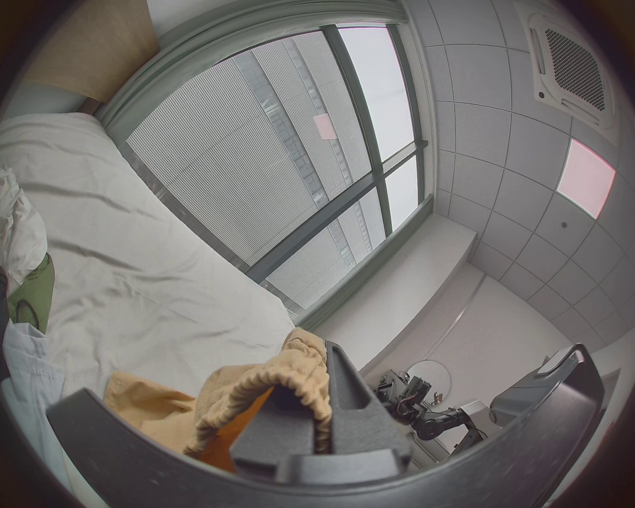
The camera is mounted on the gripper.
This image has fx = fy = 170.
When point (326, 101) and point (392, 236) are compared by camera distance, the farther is point (392, 236).
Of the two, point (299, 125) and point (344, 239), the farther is point (344, 239).
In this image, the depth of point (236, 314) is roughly 72.9 cm.
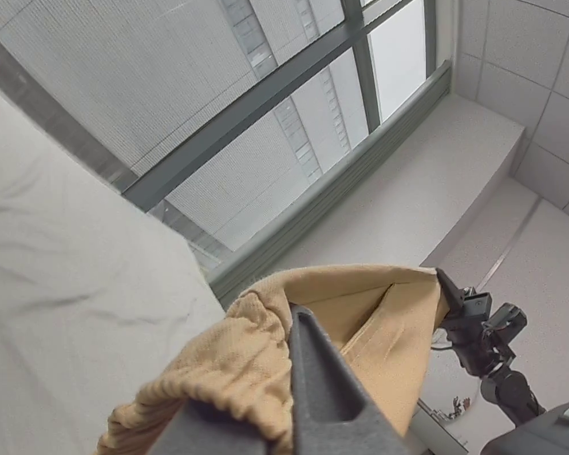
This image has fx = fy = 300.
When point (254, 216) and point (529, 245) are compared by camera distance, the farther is point (529, 245).
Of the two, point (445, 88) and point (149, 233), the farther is point (445, 88).
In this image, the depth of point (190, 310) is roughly 109.9 cm.
